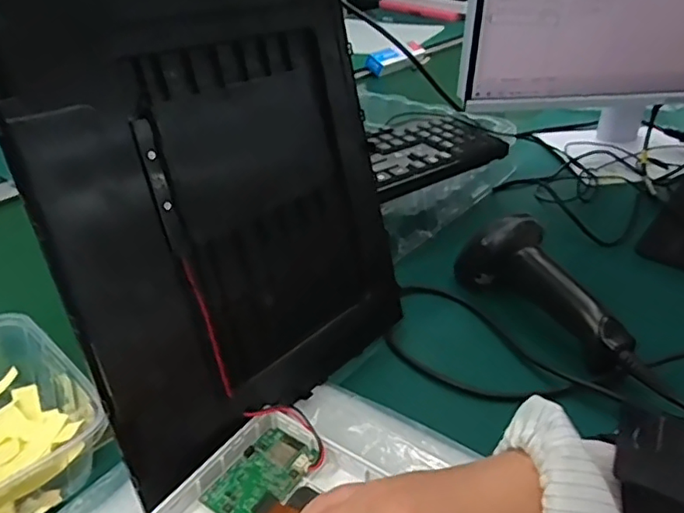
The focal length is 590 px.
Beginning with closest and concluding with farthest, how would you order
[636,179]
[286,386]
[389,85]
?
[286,386]
[636,179]
[389,85]

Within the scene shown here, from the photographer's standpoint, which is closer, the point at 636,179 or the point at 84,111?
the point at 84,111

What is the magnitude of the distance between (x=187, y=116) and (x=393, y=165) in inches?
11.13

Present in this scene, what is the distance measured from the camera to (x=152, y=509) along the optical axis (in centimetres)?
33.6

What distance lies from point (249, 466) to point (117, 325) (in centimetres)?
12.3

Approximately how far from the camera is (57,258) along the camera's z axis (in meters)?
0.281

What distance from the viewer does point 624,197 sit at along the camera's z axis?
0.675 meters

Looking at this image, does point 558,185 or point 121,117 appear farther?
point 558,185

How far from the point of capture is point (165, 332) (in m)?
0.327

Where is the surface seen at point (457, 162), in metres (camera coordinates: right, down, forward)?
(0.118, -0.096, 0.592)

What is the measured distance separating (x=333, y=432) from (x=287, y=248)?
12.4cm

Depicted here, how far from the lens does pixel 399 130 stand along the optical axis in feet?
2.115

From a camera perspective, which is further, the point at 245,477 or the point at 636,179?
the point at 636,179

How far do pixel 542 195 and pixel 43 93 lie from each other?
54.9cm

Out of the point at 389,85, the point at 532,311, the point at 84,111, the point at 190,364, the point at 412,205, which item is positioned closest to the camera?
the point at 84,111

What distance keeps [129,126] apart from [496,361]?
31.8 cm

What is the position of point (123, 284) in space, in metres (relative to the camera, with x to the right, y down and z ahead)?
(-0.111, 0.014, 0.307)

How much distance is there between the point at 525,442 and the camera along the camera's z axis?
0.283 meters

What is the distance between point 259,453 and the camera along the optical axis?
370 mm

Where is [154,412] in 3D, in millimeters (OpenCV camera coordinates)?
(-100, 83, 323)

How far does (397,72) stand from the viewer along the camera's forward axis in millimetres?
1126

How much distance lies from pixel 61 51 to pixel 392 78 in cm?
93.7

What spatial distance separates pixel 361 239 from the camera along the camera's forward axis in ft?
1.484
